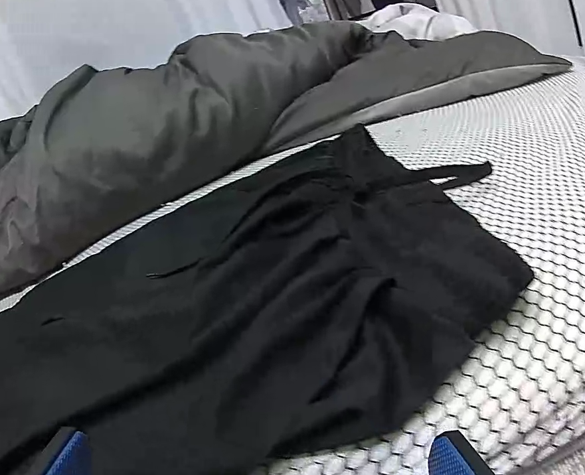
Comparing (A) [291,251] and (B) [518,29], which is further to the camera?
(B) [518,29]

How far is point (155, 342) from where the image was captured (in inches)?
10.11

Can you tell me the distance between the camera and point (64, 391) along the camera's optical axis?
230 mm

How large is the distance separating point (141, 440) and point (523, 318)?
0.20m

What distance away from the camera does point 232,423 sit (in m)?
0.17

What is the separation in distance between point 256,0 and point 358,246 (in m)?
1.77

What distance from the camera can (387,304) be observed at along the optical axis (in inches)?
7.20

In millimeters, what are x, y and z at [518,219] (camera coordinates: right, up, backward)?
(160, 20, -262)

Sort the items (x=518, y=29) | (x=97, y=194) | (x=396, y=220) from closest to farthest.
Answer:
(x=396, y=220) → (x=97, y=194) → (x=518, y=29)

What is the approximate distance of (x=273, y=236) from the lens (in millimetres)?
326

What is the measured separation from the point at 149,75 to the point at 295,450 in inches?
28.14

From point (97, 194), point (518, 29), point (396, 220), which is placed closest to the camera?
point (396, 220)

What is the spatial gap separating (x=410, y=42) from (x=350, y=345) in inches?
39.12

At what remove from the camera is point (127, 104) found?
658mm

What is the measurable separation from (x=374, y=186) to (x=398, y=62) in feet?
1.53

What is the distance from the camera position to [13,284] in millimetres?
688

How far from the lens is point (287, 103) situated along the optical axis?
27.72 inches

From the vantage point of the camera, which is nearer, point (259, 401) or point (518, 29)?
point (259, 401)

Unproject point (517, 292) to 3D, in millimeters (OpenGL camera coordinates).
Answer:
(105, -21, -170)

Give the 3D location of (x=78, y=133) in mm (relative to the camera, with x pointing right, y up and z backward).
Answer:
(-373, 205, -654)

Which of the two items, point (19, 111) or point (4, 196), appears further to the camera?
point (19, 111)

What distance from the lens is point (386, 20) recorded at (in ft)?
4.29

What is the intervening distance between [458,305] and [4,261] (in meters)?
0.82
